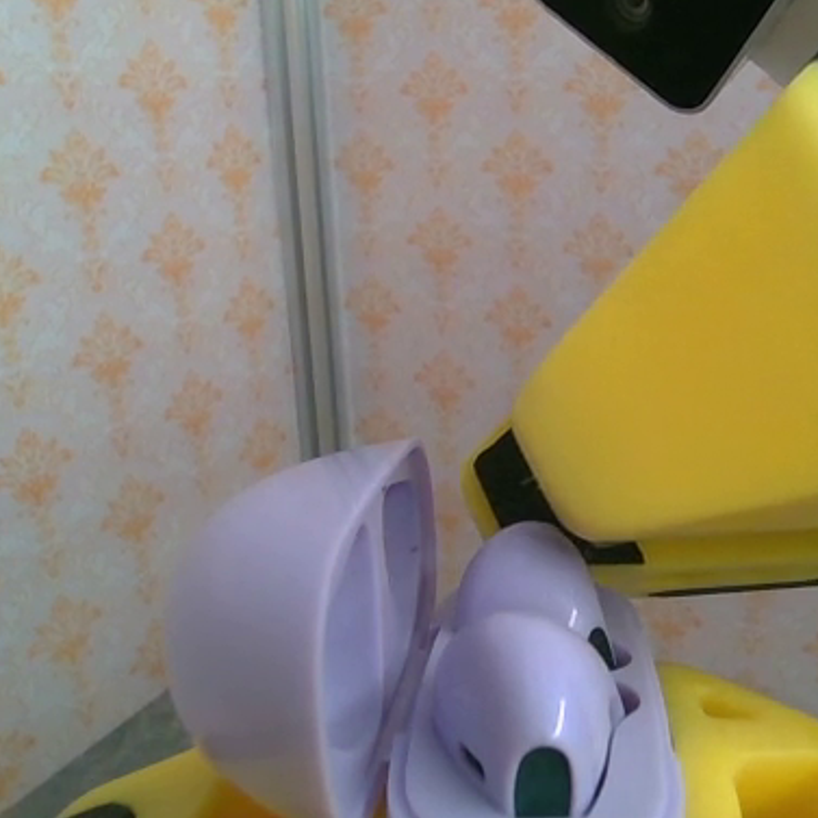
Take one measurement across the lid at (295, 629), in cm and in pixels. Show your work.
Physical size ≈ 2.8 cm
Endpoints: (243, 791), (355, 449)
Size in the image = √((355 − 243)² + (791 − 449)²) = 360 px
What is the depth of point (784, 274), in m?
0.066
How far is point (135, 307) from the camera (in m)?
0.620
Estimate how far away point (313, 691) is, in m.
0.050
